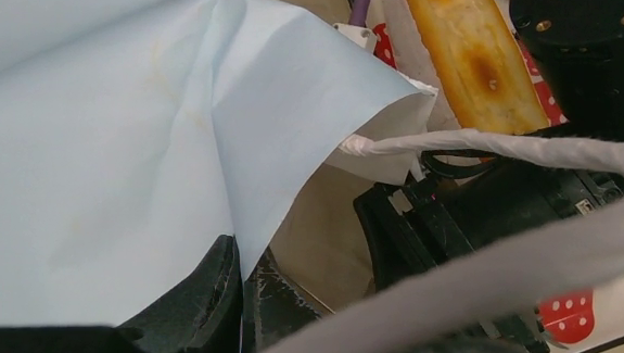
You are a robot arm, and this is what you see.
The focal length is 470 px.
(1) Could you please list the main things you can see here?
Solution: Pale paper bag, white twisted handles, golden-brown block, black mechanical parts, red polka-dot material
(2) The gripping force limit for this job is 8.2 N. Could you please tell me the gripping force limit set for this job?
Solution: 8.2 N
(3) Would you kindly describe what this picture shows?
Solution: A close-up view shows a pale bag with twisted white handles beside black mechanical parts, with a golden-brown block and red, white-dotted material behind them.
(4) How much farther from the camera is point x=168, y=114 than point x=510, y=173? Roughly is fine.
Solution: about 0.07 m
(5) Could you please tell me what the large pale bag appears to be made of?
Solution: Paper
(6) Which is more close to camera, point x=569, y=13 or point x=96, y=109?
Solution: point x=569, y=13
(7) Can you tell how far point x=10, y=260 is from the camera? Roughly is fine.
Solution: about 0.25 m
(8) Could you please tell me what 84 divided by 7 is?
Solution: 12
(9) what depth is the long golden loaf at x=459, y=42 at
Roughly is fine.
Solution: about 0.30 m
